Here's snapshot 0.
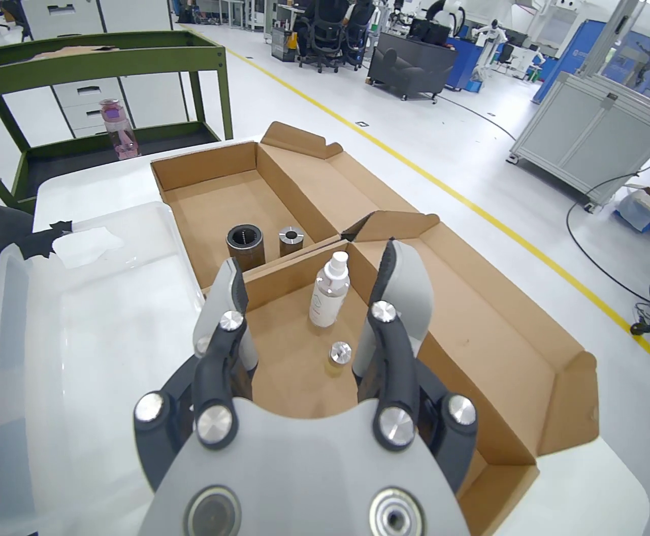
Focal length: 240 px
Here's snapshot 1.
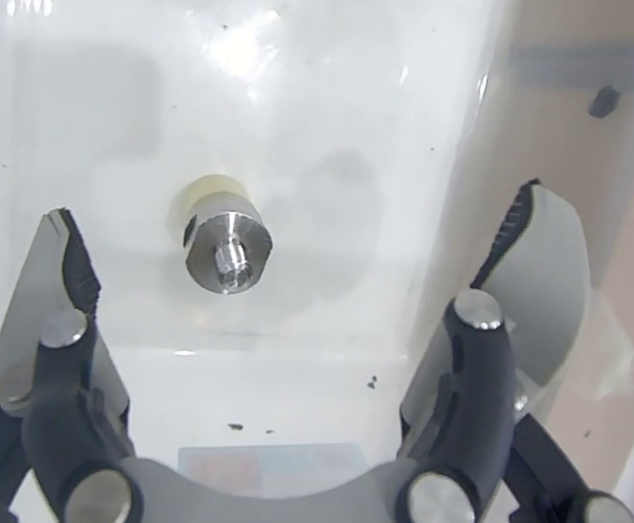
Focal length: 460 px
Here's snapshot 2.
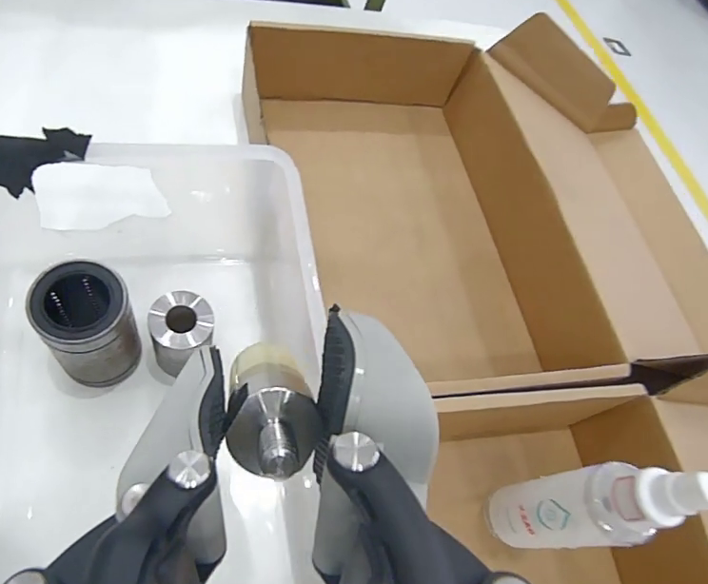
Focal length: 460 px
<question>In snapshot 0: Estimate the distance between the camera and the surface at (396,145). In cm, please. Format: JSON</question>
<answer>{"result_cm": 219}</answer>
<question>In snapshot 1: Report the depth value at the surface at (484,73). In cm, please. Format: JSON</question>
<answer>{"result_cm": 17}</answer>
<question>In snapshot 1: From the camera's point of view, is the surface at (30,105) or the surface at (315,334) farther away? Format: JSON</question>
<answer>{"result": "surface at (315,334)"}</answer>
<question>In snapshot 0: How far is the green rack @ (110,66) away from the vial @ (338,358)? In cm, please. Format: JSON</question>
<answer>{"result_cm": 81}</answer>
